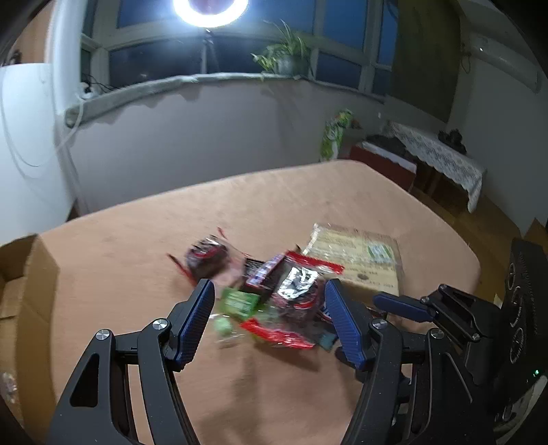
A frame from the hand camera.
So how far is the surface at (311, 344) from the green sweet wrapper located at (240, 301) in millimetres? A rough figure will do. 73 millimeters.
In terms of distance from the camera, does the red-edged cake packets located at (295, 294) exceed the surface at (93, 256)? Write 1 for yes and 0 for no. 0
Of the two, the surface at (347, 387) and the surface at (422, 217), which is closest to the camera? The surface at (347, 387).
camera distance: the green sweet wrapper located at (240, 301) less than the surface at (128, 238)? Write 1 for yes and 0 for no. 1
